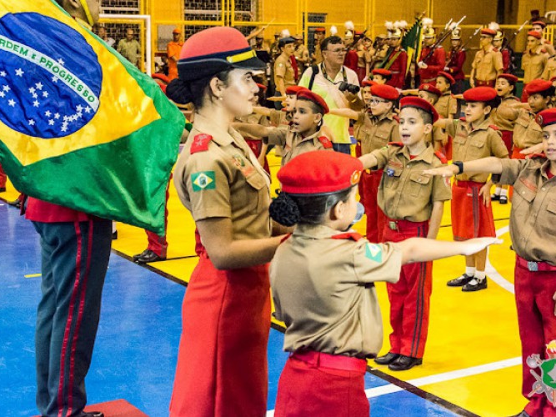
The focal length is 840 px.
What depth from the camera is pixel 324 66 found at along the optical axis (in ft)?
32.9

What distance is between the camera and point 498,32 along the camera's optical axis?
2075 centimetres

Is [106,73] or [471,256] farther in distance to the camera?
[471,256]

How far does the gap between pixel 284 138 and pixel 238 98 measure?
13.5ft

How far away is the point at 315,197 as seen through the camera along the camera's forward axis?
2.97 metres

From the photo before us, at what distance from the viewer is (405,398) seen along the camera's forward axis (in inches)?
200

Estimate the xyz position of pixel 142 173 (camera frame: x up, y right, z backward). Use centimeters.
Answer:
(16, -62, -382)

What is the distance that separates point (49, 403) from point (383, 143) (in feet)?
17.2

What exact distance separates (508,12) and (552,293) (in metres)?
27.5

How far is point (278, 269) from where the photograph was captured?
305 cm

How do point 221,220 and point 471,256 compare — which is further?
point 471,256

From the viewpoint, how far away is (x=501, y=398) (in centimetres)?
512

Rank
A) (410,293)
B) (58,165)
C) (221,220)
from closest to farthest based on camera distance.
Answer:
(221,220) < (58,165) < (410,293)

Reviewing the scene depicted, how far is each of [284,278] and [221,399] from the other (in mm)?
523

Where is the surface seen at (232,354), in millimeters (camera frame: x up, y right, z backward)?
(-547, -168, -3159)

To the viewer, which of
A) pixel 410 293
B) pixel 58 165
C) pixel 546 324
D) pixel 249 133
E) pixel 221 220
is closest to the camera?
pixel 221 220

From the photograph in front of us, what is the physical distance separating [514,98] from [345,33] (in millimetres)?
11096

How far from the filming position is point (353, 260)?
9.65 ft

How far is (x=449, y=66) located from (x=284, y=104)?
1369cm

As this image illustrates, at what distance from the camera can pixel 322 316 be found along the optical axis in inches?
119

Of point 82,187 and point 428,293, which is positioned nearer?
point 82,187

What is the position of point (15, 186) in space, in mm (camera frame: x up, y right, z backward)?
(94, -1120, -3604)

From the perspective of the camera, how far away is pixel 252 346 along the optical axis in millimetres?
3215
